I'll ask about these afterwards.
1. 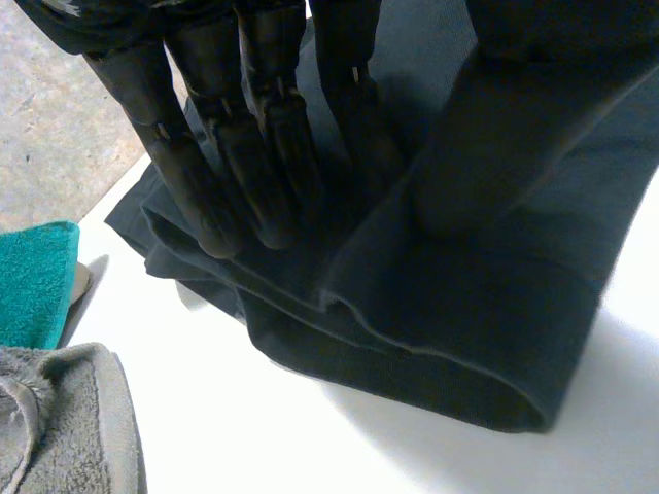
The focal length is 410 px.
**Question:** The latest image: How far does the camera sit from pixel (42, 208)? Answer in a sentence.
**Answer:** The camera is separated from pixel (42, 208) by 0.558 m.

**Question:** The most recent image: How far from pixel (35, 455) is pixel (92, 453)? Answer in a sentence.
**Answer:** The actual distance between pixel (92, 453) and pixel (35, 455) is close to 0.044 m.

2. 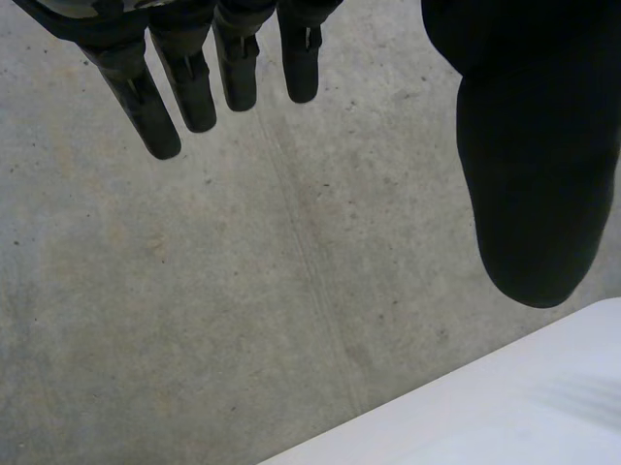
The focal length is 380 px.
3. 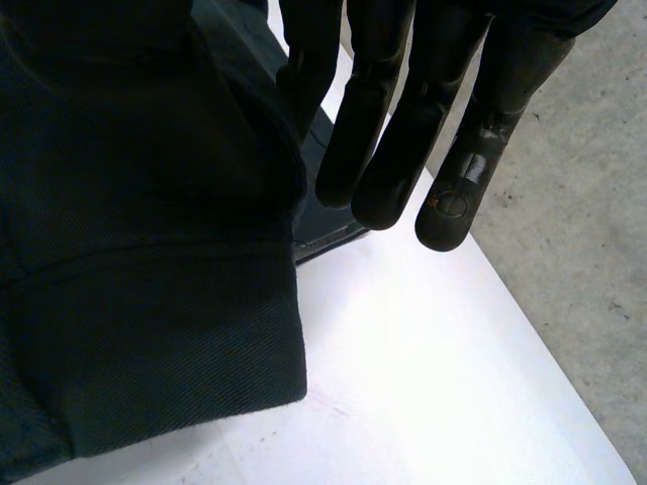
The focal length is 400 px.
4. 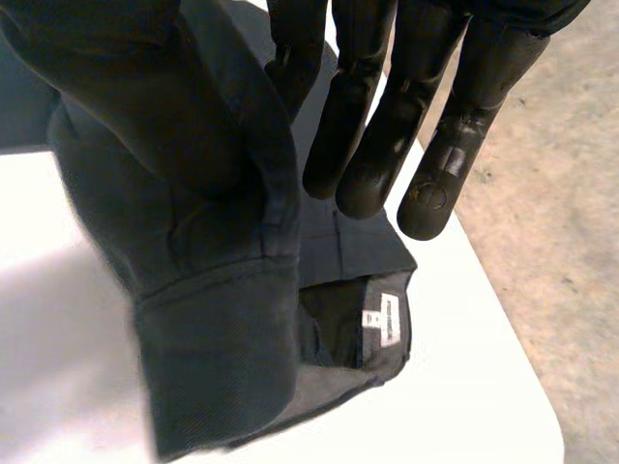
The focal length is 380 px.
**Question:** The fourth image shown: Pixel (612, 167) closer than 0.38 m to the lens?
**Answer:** No.

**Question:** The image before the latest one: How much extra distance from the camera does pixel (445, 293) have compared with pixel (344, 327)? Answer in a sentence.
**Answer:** The distance from the camera to pixel (445, 293) minus the distance to pixel (344, 327) comes out to 0.150 m.

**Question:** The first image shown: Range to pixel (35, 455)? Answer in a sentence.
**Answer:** Pixel (35, 455) is at a depth of 0.202 m.

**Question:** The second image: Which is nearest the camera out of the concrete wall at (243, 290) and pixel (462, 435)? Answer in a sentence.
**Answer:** Weighing the concrete wall at (243, 290) against pixel (462, 435) for camera distance, the nearer is pixel (462, 435).

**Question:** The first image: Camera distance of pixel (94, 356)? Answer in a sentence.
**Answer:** By my estimate, pixel (94, 356) is 0.238 m from the camera.

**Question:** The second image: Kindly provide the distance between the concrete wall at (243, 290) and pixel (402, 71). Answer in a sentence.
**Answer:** From the concrete wall at (243, 290) to pixel (402, 71) it is 0.564 m.

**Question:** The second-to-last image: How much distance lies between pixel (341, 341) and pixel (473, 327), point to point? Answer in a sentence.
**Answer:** The segment joining pixel (341, 341) and pixel (473, 327) has a length of 0.222 m.

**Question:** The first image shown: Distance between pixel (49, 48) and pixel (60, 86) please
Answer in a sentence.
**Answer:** Pixel (49, 48) and pixel (60, 86) are 0.046 m apart.

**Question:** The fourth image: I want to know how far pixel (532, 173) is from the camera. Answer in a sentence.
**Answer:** Along the camera's viewing axis, pixel (532, 173) is 0.583 m out.

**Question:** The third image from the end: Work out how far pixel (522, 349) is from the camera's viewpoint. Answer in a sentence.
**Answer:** The distance from the camera to pixel (522, 349) is 0.743 m.

